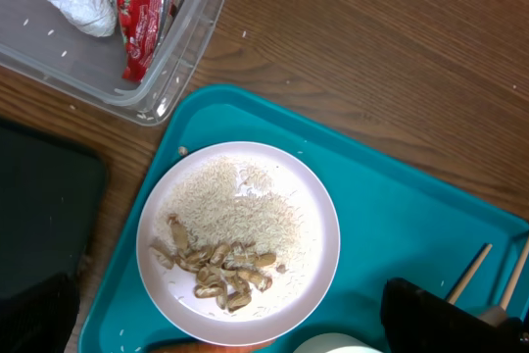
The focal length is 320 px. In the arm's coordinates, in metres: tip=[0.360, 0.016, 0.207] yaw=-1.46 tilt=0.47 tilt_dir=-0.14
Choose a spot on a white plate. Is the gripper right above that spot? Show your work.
White plate: pixel (194, 314)
Where the gripper would land: (202, 214)
Gap right in the picture ≈ -0.006 m
Gap up in the picture ≈ -0.094 m
Picture right, in the arm's axes = (cos(yaw), sin(yaw)) = (cos(-1.46), sin(-1.46)) = (0.111, -0.994)
Picture up, in the arm's axes = (-sin(yaw), cos(yaw)) = (0.994, 0.111)
Move = gap right · picture right + gap up · picture up = -0.006 · (0.111, -0.994) + (-0.094) · (0.994, 0.111) = (-0.094, -0.004) m
Target = tip + move = (0.360, 0.016) + (-0.094, -0.004) = (0.266, 0.012) m
Distance to move = √((-0.094)² + (-0.004)²) = 0.094 m
Lined up (within 0.02 m)? 0.094 ≥ 0.02, so no
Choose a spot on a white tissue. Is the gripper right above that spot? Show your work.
White tissue: pixel (89, 14)
Where the gripper would land: (202, 214)
Gap right in the picture ≈ -0.093 m
Gap up in the picture ≈ 0.162 m
Picture right, in the arm's axes = (cos(yaw), sin(yaw)) = (cos(-1.46), sin(-1.46)) = (0.111, -0.994)
Picture up, in the arm's axes = (-sin(yaw), cos(yaw)) = (0.994, 0.111)
Move = gap right · picture right + gap up · picture up = -0.093 · (0.111, -0.994) + 0.162 · (0.994, 0.111) = (0.151, 0.110) m
Target = tip + move = (0.360, 0.016) + (0.151, 0.110) = (0.511, 0.126) m
Distance to move = √(0.151² + 0.110²) = 0.187 m
Lined up (within 0.02 m)? 0.187 ≥ 0.02, so no
